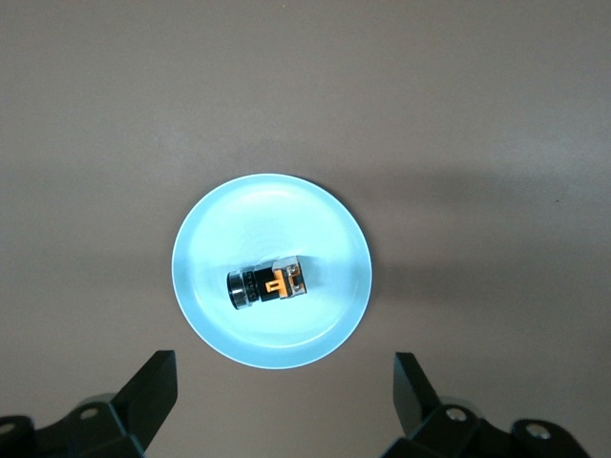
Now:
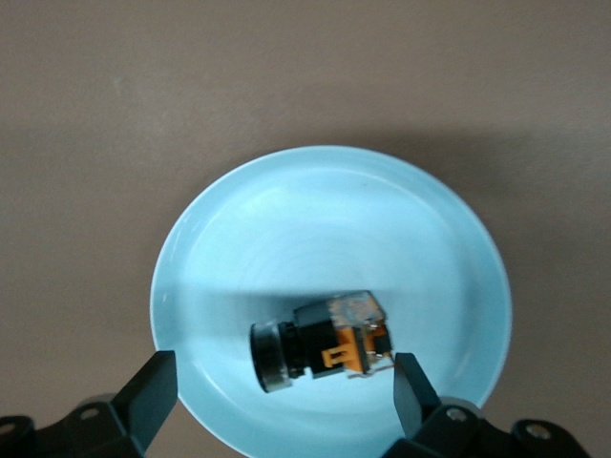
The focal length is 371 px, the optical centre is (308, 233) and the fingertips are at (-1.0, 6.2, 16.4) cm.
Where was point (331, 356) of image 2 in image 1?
[270, 286]
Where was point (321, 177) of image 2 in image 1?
[269, 191]
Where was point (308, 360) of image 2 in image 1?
[258, 289]
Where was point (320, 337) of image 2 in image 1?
[264, 275]
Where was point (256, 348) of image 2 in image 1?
[230, 284]
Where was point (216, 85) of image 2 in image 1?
[211, 140]
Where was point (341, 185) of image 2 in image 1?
[281, 195]
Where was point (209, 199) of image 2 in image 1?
[205, 203]
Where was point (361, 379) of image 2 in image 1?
[287, 299]
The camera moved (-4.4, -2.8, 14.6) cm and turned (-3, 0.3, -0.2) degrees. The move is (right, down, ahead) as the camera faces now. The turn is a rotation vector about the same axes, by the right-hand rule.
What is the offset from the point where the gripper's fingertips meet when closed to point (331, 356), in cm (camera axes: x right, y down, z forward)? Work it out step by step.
Same point in image 1: (270, 286)
Lens distortion: small
Without the rotation = (270, 286) rotated by (3, -0.3, 0.2) degrees = (268, 266)
Shift in y = 266 − 356 = -90 px
Pixels from centre = 266 − 233 = 33 px
Depth = (focal length × move down − pixels from centre × move ahead) / shift = (371 × (-2.8) − 33 × 14.6) / (-90) = (-1038.8 − 481.8) / (-90) = -1520.6 / (-90) = 16.9 cm
Right of the camera = (x − centre x) × depth / focal length = (331 − 308) × 16.9 / 371 = 1.0 cm
Down from the camera = (y − centre y) × depth / focal length = (356 − 233) × 16.9 / 371 = 5.6 cm
From the fingertips = (right, down, depth) − fingertips = (1.0, 5.6, 16.9) − (-1.0, 6.2, 16.4) = (2.0, -0.6, 0.5) cm
Would closing now pinch that exact spot? maybe
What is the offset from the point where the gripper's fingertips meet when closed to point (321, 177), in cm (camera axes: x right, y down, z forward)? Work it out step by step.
Same point in image 1: (269, 191)
Lens distortion: small
Without the rotation = (269, 191) rotated by (3, -0.3, 0.2) degrees = (267, 171)
Shift in x = 267 − 321 = -54 px
Pixels from centre = 267 − 308 = -41 px
Depth = (focal length × move right − pixels from centre × move ahead) / shift = (371 × (-4.4) − (-41) × 14.6) / (-54) = (-1632.4 − (-598.6)) / (-54) = -1033.8 / (-54) = 19.1 cm
Right of the camera = (x − centre x) × depth / focal length = (321 − 308) × 19.1 / 371 = 0.7 cm
Down from the camera = (y − centre y) × depth / focal length = (177 − 233) × 19.1 / 371 = -2.9 cm
From the fingertips = (right, down, depth) − fingertips = (0.7, -2.9, 19.1) − (-1.0, 6.2, 16.4) = (1.7, -9.1, 2.7) cm
Would closing now pinch that exact spot? no
